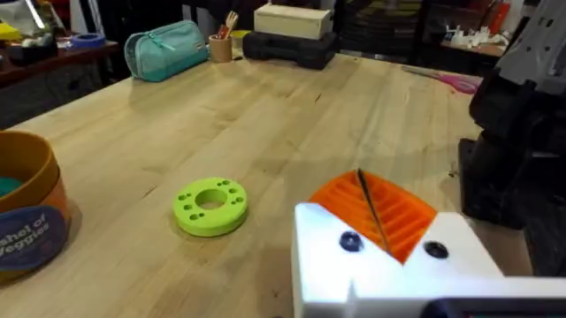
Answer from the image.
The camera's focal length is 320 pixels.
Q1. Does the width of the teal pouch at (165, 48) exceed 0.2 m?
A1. No.

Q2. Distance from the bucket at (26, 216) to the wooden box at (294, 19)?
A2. 0.761 m.

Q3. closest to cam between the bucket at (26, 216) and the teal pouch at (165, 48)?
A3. The bucket.

